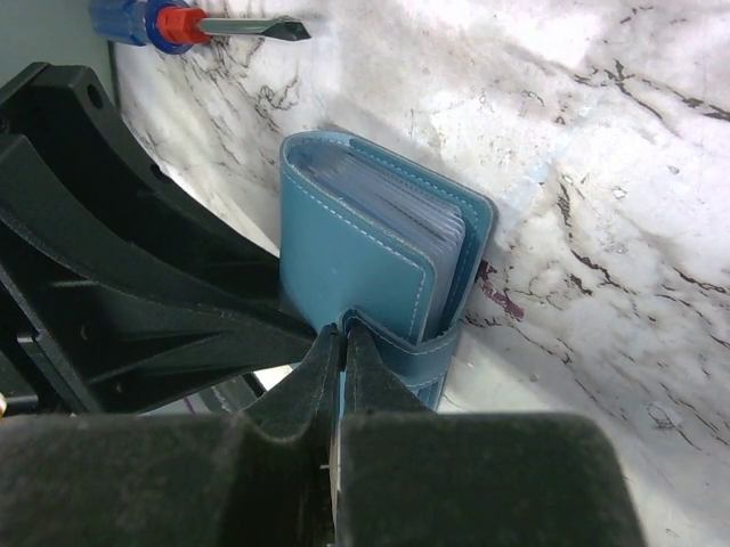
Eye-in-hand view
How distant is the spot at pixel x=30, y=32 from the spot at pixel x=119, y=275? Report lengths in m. approx. 0.216 m
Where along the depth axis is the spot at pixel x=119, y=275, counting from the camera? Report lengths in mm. approx. 127 mm
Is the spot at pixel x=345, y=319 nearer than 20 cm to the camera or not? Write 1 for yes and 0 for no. 1
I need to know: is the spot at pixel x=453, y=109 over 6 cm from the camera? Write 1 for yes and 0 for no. 1
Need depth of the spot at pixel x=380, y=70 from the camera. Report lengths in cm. approx. 13.6 cm
